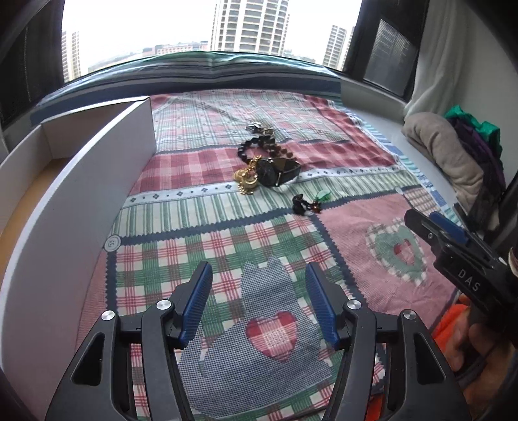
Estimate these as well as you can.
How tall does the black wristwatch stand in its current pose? 1.3 inches.
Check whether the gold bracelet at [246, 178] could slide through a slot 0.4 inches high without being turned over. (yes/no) No.
